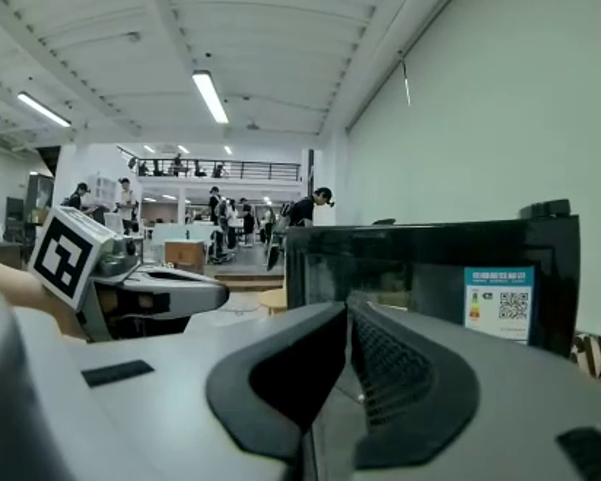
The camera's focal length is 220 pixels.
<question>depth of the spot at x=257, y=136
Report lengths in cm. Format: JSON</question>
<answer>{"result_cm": 364}</answer>
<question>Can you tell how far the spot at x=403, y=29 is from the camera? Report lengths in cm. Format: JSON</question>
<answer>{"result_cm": 108}</answer>
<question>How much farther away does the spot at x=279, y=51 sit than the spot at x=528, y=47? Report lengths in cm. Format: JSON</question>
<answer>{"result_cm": 147}</answer>
